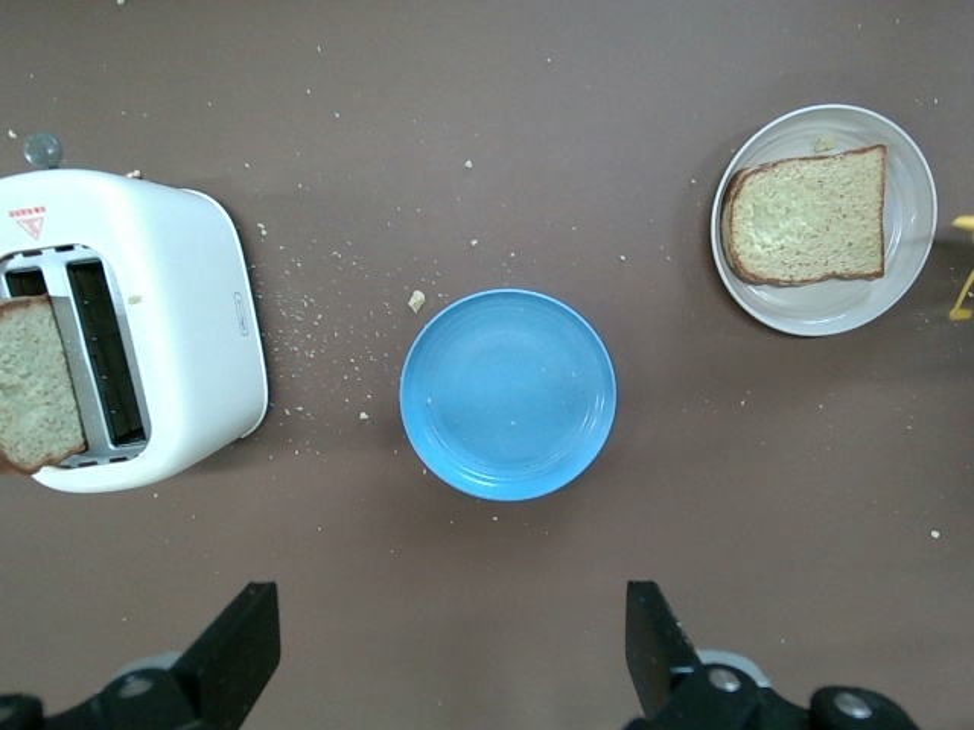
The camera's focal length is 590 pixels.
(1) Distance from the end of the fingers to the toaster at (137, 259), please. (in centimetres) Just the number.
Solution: 34.4
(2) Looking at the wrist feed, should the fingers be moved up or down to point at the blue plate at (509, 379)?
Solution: up
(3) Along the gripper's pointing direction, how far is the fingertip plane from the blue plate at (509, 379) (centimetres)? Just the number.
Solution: 39.4
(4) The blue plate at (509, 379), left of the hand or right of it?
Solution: right
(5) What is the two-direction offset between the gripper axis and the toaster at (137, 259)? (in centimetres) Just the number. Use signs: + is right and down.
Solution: [-22.5, -11.7]
